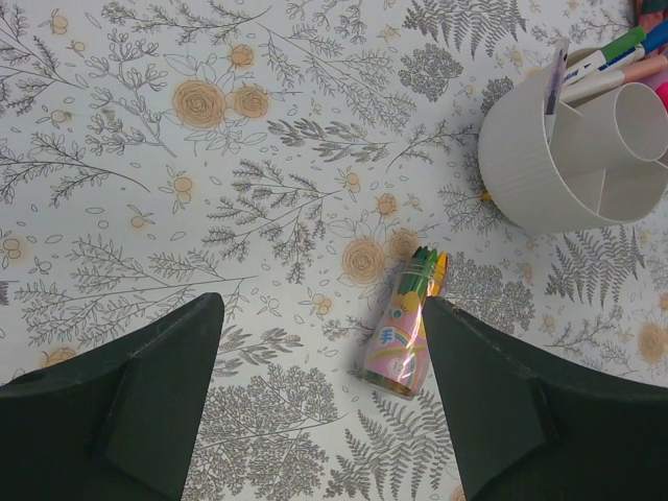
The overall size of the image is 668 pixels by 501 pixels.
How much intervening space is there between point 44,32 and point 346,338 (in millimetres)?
316

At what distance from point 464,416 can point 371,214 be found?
261mm

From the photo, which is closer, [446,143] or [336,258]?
[336,258]

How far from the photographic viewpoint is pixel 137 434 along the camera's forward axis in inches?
3.35

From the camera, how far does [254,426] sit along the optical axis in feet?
1.008

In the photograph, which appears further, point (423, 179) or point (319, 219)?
point (423, 179)

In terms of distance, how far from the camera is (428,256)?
1.100 feet

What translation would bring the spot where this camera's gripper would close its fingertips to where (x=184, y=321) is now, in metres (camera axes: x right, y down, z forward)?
(-0.038, 0.001, -0.036)

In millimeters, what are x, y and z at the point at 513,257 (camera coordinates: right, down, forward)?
(186, 3, 404)

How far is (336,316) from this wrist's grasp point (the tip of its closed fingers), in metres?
0.191

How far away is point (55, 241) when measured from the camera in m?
0.276

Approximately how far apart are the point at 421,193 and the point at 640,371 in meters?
0.329

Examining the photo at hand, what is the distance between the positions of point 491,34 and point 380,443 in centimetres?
41.5

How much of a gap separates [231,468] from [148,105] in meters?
0.276

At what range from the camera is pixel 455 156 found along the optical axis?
393 millimetres

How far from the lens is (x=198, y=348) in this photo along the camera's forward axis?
0.125 meters

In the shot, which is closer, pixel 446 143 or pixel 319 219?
pixel 319 219

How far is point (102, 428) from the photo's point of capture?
0.237 feet

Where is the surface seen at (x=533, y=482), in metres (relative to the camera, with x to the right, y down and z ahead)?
(0.038, 0.042, 0.074)

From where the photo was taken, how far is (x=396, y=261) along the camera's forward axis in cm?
36.0

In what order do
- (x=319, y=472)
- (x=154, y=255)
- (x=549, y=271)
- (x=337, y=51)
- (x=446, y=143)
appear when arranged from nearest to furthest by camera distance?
(x=154, y=255) → (x=319, y=472) → (x=337, y=51) → (x=446, y=143) → (x=549, y=271)

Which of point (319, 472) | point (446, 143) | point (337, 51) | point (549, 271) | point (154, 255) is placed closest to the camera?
point (154, 255)

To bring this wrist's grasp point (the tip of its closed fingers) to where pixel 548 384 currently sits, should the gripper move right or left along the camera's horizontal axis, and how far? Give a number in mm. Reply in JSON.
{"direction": "right", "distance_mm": 40}

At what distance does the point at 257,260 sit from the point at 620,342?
1.334 ft

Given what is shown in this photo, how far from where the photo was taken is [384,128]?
369 mm

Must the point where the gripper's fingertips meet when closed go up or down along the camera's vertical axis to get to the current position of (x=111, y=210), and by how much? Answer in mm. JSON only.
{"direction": "up", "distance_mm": 49}

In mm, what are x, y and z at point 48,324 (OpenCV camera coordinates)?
(-185, 47, 270)
